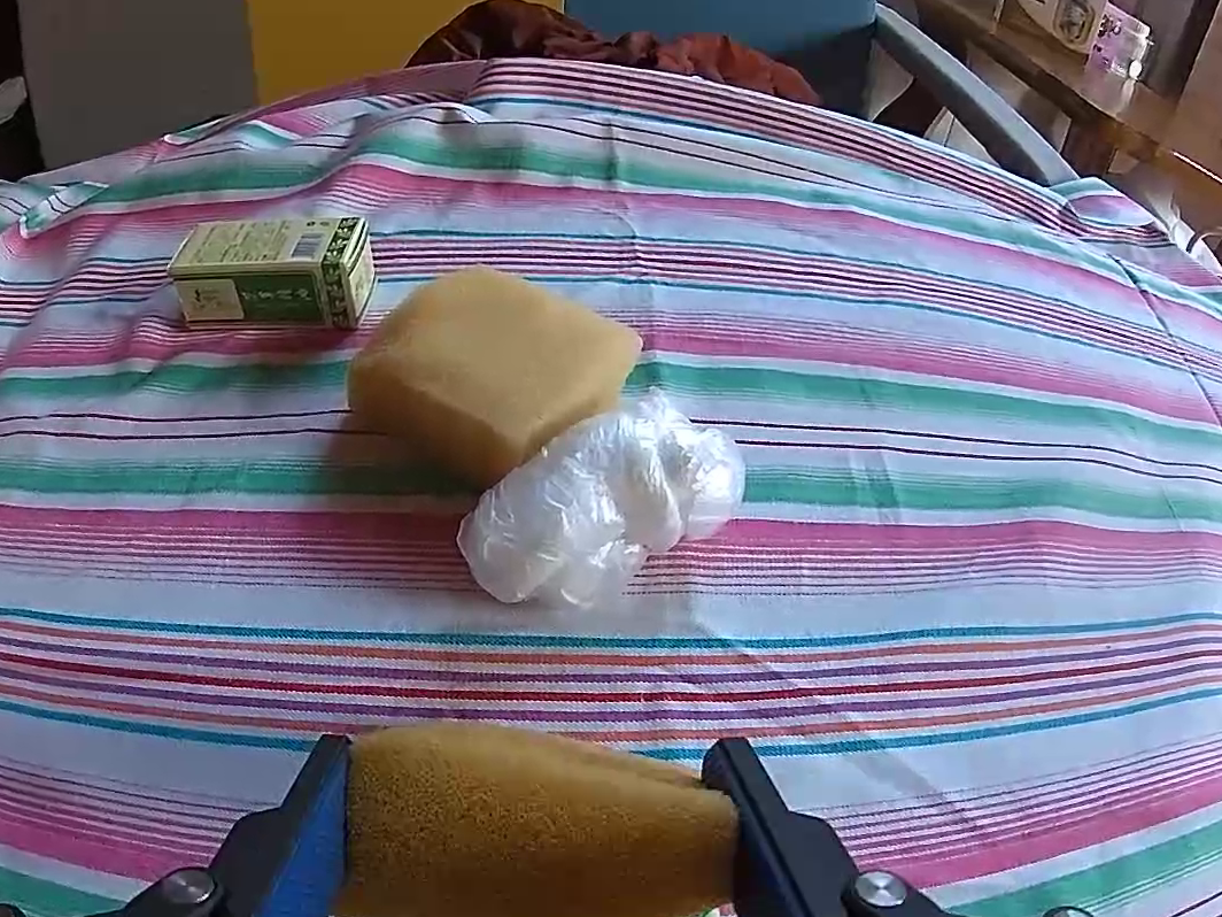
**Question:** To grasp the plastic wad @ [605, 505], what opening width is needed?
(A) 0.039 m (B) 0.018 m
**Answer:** A

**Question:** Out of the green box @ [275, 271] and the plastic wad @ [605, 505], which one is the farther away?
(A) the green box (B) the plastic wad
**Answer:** A

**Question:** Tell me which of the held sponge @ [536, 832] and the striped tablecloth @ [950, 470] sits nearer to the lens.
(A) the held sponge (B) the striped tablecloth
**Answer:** A

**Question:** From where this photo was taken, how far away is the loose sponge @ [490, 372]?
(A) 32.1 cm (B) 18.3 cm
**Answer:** B

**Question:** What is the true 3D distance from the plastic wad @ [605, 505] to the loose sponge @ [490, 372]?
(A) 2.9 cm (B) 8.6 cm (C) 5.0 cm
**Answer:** C

